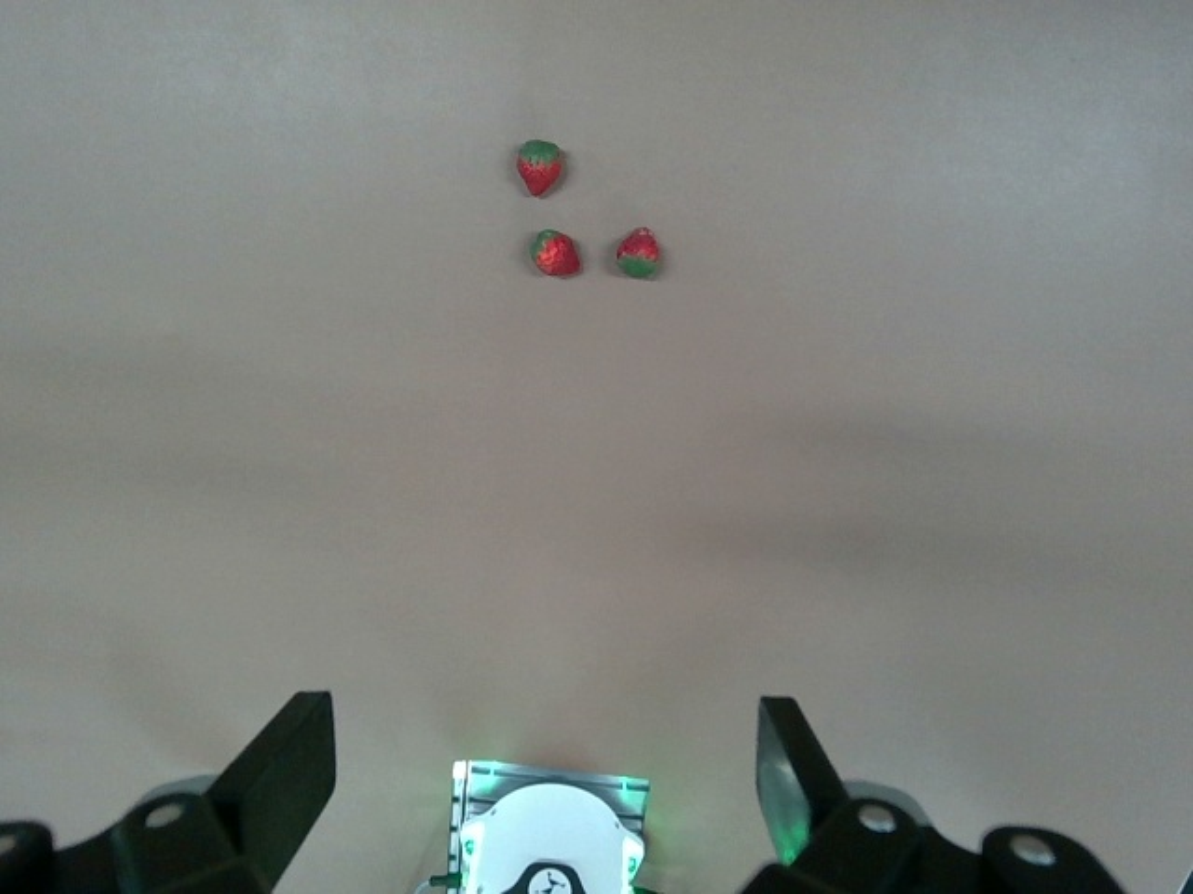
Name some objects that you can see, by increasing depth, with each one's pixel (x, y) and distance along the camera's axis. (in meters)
- red strawberry: [539, 164]; 0.518 m
- red strawberry: [638, 254]; 0.535 m
- red strawberry: [552, 252]; 0.538 m

